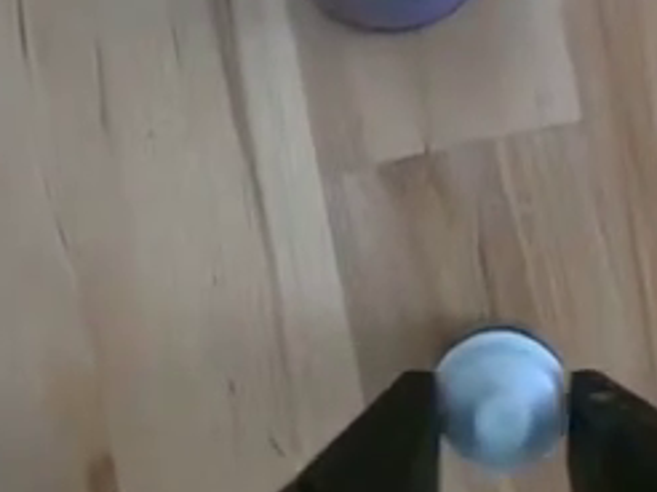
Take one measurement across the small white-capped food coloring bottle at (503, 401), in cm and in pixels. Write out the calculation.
Real span ≈ 1.7 cm
Edge pixels: (492, 331), (515, 468)
Apparent span = √((515 - 492)² + (468 - 331)²) = 139 px
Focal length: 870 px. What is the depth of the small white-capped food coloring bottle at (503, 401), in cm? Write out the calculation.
Depth = focal length · real span / apparent span = 870 · 1.7 / 139 = 10.6 cm
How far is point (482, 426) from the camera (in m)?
0.101
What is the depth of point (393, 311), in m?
0.144
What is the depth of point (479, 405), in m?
0.102
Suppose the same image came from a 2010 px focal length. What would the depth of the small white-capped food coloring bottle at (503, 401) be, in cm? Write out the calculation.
Depth = focal length · real span / apparent span = 2010 · 1.7 / 139 = 24.6 cm
